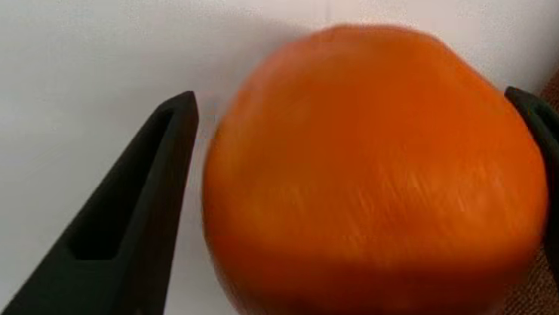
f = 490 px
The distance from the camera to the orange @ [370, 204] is 7 centimetres.
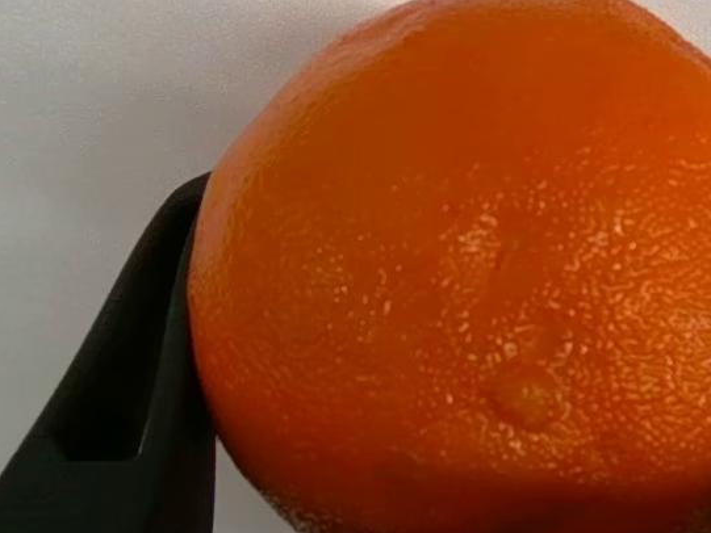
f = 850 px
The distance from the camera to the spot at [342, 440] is 8 centimetres.
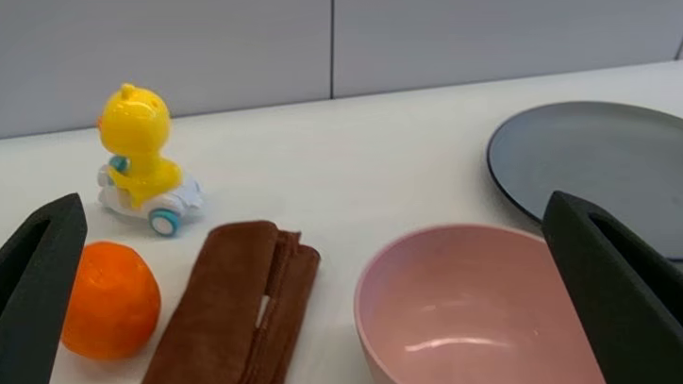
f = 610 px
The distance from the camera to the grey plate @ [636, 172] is 56 centimetres.
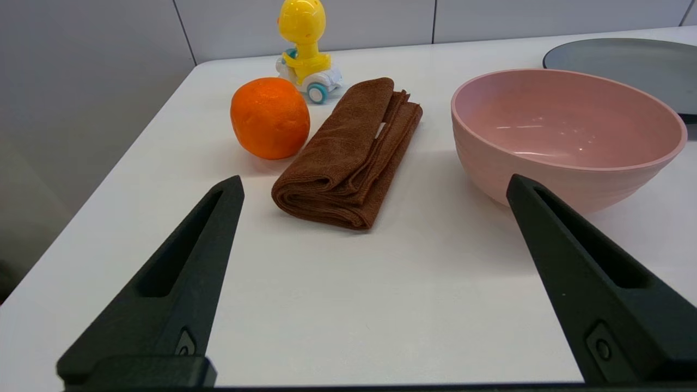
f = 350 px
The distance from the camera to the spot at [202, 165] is 36 centimetres.
